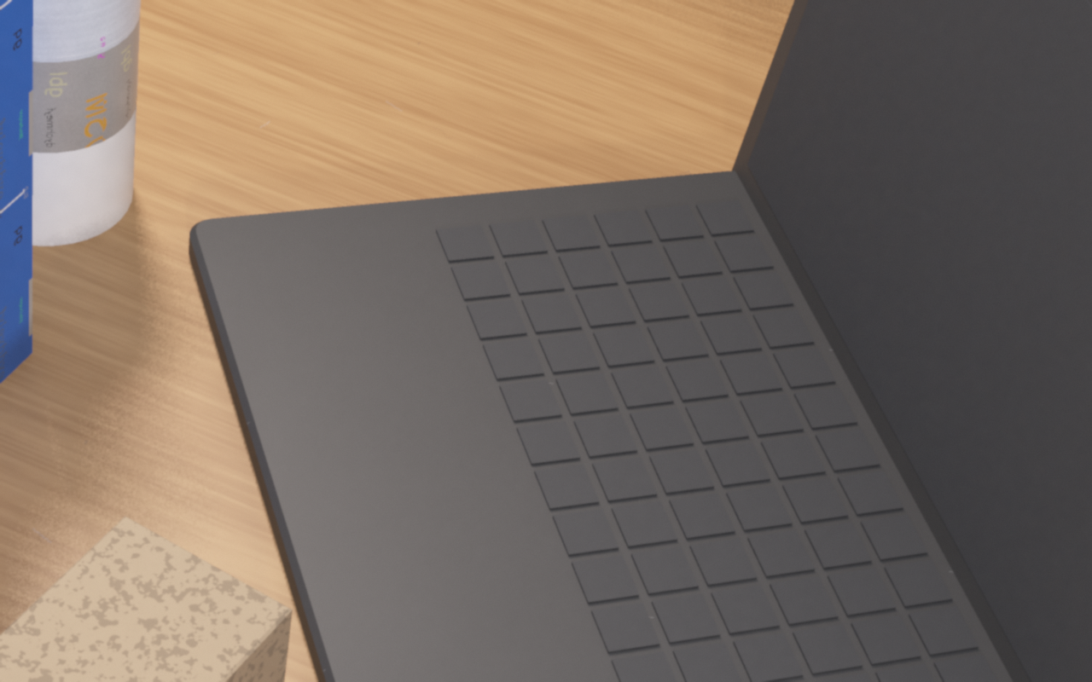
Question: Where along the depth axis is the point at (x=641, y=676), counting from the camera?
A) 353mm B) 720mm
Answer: B

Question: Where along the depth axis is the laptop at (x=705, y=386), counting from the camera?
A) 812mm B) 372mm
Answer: A

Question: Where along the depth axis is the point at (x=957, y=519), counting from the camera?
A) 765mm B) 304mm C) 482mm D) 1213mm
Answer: A

